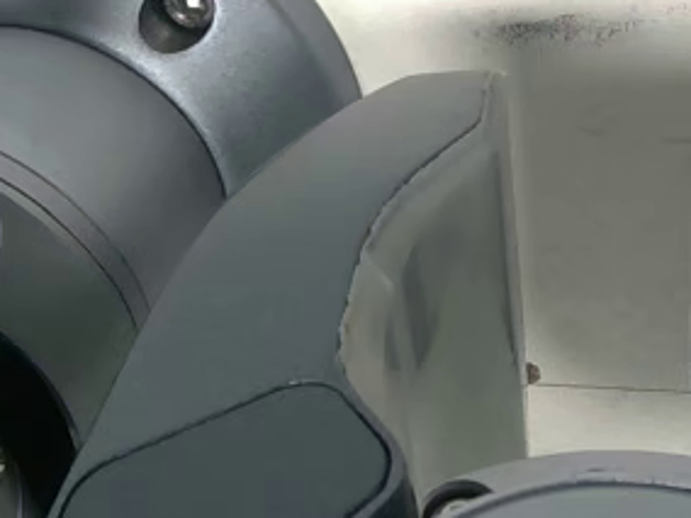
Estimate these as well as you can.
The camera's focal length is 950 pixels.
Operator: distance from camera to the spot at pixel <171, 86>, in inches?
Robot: 6.6 in.
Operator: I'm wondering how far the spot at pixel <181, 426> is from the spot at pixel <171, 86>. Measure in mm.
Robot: 100 mm.
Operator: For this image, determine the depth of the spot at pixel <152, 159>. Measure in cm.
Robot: 16.1 cm.
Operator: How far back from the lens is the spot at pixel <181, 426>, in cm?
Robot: 7.8 cm.
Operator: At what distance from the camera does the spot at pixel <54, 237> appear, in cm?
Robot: 14.0 cm.
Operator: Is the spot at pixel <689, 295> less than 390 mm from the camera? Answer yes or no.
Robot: Yes.
